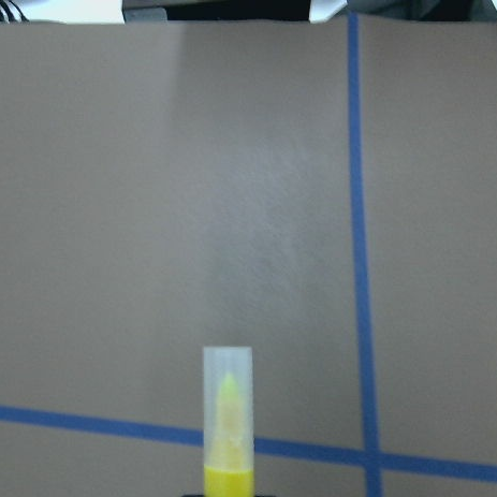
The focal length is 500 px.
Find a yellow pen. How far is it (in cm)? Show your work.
Location: (228, 378)
Edges: (203, 431), (252, 430)
Span in pixels = √((252 - 203)² + (431 - 430)²) = 49 px
Actual span ≈ 1.4 cm
Depth = focal length · actual span / span in pixels = 500 · 1.4 / 49 = 14.3 cm
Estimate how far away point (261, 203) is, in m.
0.424
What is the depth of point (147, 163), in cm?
45.3
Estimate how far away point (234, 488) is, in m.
0.138
